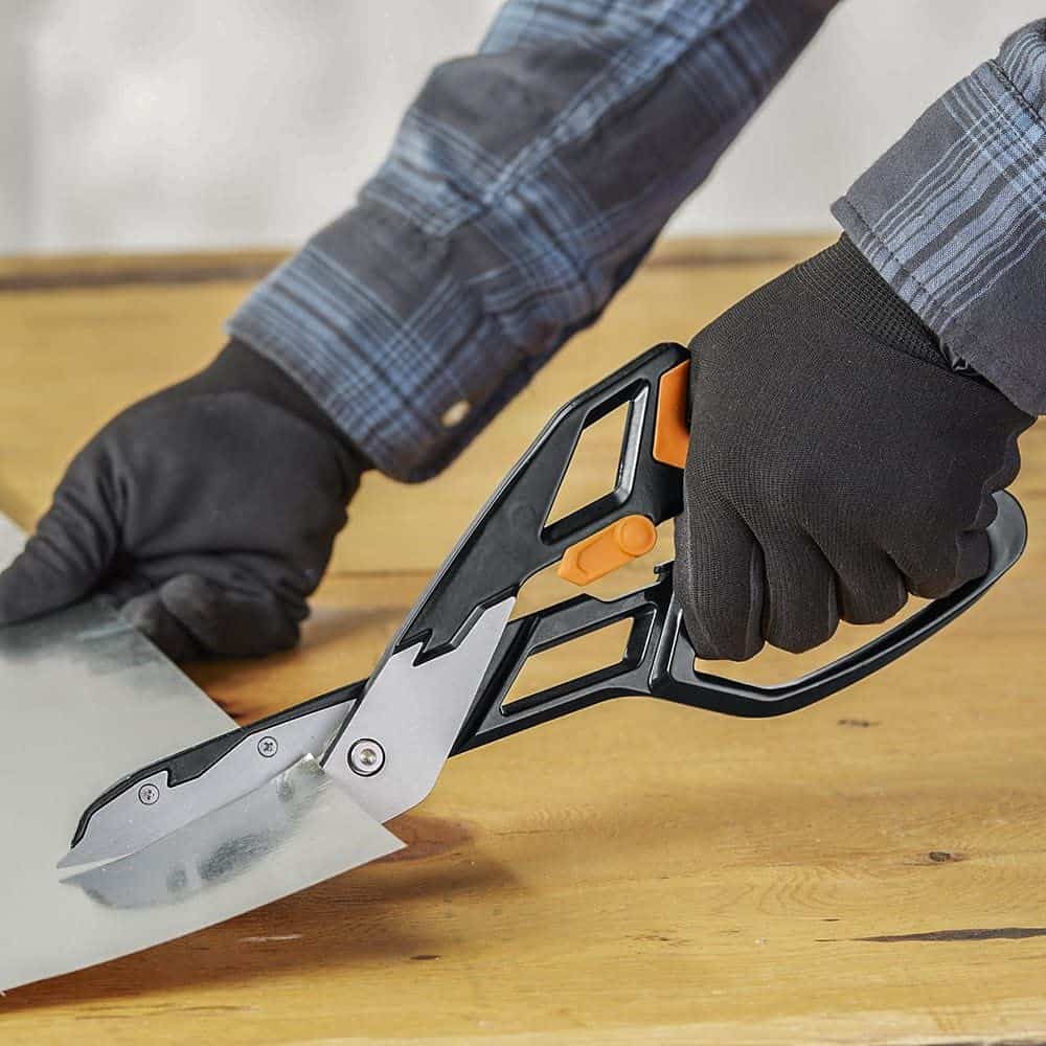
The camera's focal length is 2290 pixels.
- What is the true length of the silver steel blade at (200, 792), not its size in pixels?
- 0.096 metres
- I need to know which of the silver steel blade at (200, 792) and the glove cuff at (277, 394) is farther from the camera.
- the glove cuff
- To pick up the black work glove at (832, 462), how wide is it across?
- 0.116 metres
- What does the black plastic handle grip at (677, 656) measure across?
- 0.048 metres
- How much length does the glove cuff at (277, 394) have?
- 0.076 metres
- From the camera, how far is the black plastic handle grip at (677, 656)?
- 0.713 metres
